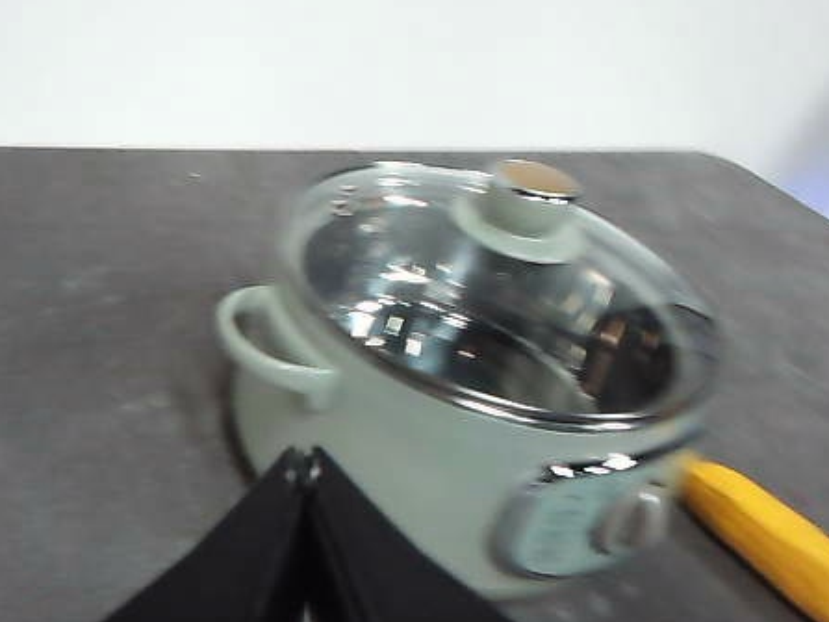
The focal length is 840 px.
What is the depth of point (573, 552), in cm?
38.7
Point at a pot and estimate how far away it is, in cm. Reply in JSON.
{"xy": [477, 400], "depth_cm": 35.3}
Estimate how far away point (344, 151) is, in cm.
88.6
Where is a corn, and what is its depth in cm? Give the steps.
Location: (785, 546)
Endpoints: (765, 580), (807, 518)
Size in pixels = √((807 - 765)² + (580 - 518)²) = 75 px
True size ≈ 4.3 cm
Distance = focal length × true size / size in pixels = 840 × 4.3 / 75 = 48.2 cm
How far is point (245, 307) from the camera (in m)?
0.411
